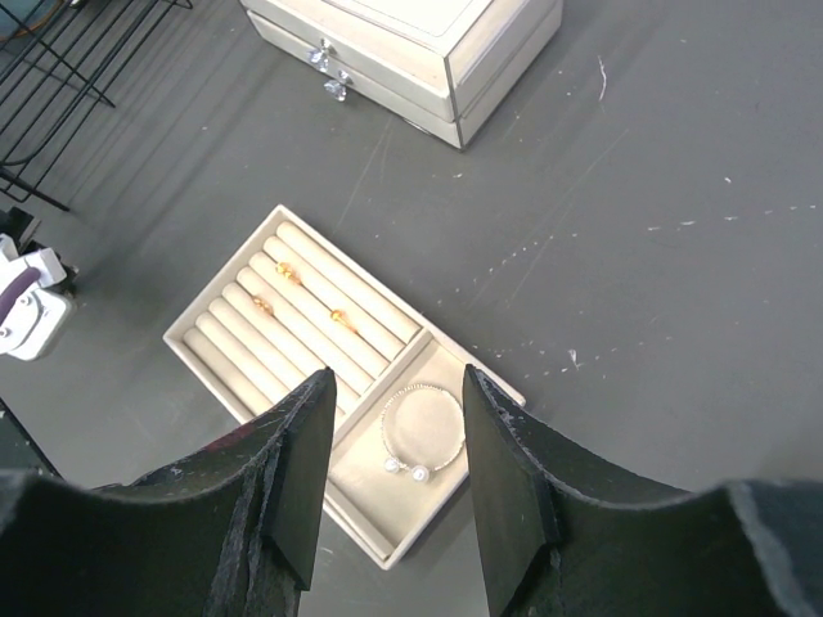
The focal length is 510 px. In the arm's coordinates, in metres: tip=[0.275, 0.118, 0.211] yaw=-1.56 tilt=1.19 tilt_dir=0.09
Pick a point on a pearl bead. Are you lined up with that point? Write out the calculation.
Pearl bead: at (421, 474)
Going straight down, the gripper lands at: (456, 432)
Error right in the picture ≈ -0.023 m
Error up in the picture ≈ -0.027 m
Picture right, in the arm's axes = (cos(yaw), sin(yaw)) = (cos(-1.56), sin(-1.56)) = (0.011, -1.000)
Picture up, in the arm's axes = (-sin(yaw), cos(yaw)) = (1.000, 0.011)
Move = error right × picture right + error up × picture up = -0.023 × (0.011, -1.000) + (-0.027) × (1.000, 0.011) = (-0.027, 0.023) m
Goal = tip + move = (0.275, 0.118) + (-0.027, 0.023) = (0.248, 0.141) m
Length of the move = √((-0.027)² + 0.023²) = 0.035 m
Lined up (within 0.02 m)? 0.035 ≥ 0.02, so no
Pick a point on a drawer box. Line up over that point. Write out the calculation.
Drawer box: at (255, 333)
Going straight down, the gripper lands at: (456, 432)
Error right in the picture ≈ -0.145 m
Error up in the picture ≈ 0.073 m
Picture right, in the arm's axes = (cos(yaw), sin(yaw)) = (cos(-1.56), sin(-1.56)) = (0.011, -1.000)
Picture up, in the arm's axes = (-sin(yaw), cos(yaw)) = (1.000, 0.011)
Move = error right × picture right + error up × picture up = -0.145 × (0.011, -1.000) + 0.073 × (1.000, 0.011) = (0.071, 0.146) m
Goal = tip + move = (0.275, 0.118) + (0.071, 0.146) = (0.346, 0.264) m
Length of the move = √(0.071² + 0.146²) = 0.162 m
Lined up already (within 0.02 m)? 0.162 ≥ 0.02, so no
